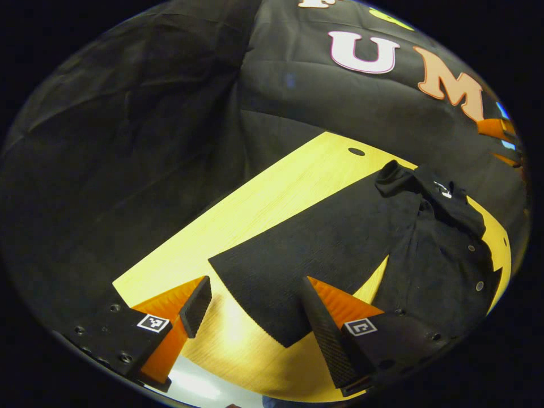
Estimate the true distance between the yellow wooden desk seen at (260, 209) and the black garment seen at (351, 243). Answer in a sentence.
A string stretched from the yellow wooden desk seen at (260, 209) to the black garment seen at (351, 243) would measure 4.9 inches.
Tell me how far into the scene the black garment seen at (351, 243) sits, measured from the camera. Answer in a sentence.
From the viewpoint of this photo, the black garment seen at (351, 243) is 7.6 inches away.
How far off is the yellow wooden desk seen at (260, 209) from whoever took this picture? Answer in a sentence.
Measured from the camera, the yellow wooden desk seen at (260, 209) is 9.2 inches away.
